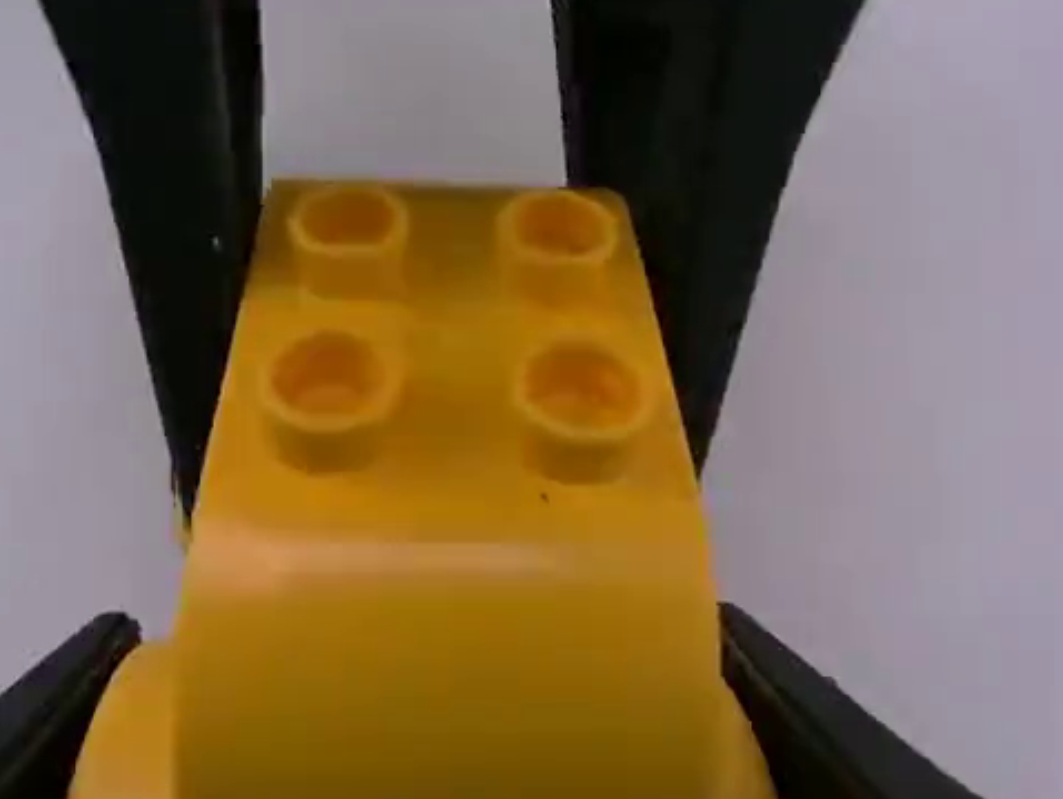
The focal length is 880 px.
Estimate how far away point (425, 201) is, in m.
0.079
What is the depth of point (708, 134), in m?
0.073
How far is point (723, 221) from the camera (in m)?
0.075
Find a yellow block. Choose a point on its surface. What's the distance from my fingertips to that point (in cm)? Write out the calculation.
Where the fingertips would meet: at (422, 659), depth: about 9.5 cm
Yellow block: at (450, 653), depth: about 5.5 cm
Forward = object depth - fingertip depth = 5.5 - 9.5 = -4.0 cm
Right of the fingertips: about 0.1 cm
Down from the fingertips: about -1.5 cm
Distance = sqrt(forward^2 + right^2 + down^2) = sqrt((-4.0)^2 + 0.1^2 + (-1.5)^2) = 4.3 cm
